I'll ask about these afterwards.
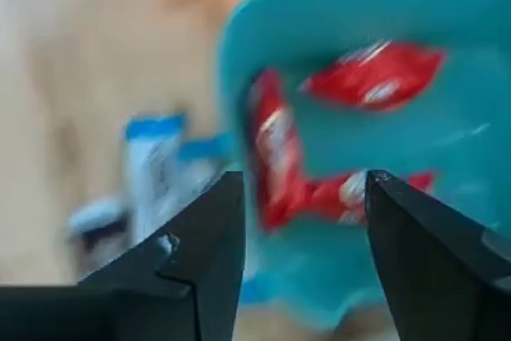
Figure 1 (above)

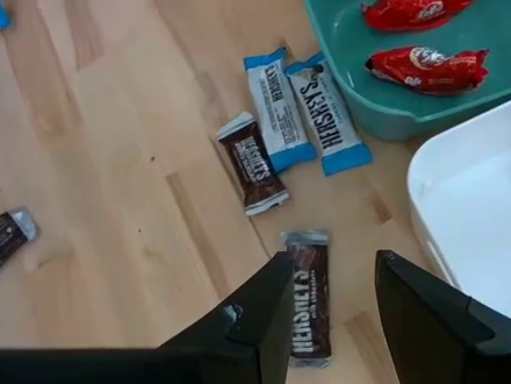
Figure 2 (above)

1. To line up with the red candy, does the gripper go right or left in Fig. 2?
right
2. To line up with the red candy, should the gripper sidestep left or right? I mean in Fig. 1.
right
